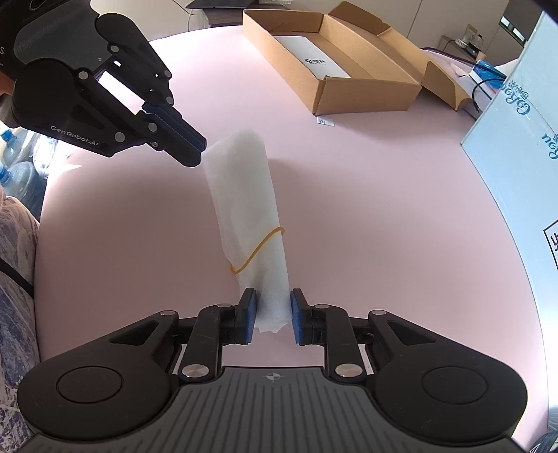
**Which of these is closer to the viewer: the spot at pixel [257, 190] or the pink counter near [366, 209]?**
The spot at pixel [257, 190]

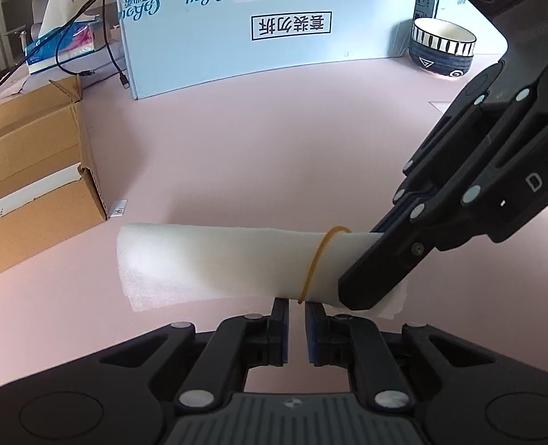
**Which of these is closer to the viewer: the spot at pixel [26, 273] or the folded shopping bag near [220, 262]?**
The folded shopping bag near [220, 262]

